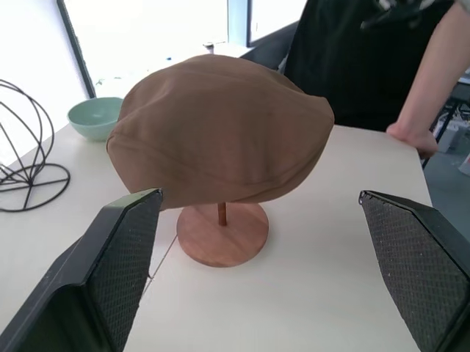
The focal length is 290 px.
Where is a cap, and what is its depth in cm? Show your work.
Location: (221, 132)
Edges: (109, 136), (333, 121)
Apparent span = √((333 - 109)² + (136 - 121)²) = 225 px
Physical span ≈ 20.7 cm
Depth = focal length · physical span / apparent span = 290 · 20.7 / 225 = 26.7 cm
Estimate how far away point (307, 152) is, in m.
0.26
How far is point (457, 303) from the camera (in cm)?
6.1
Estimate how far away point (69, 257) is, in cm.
6.2
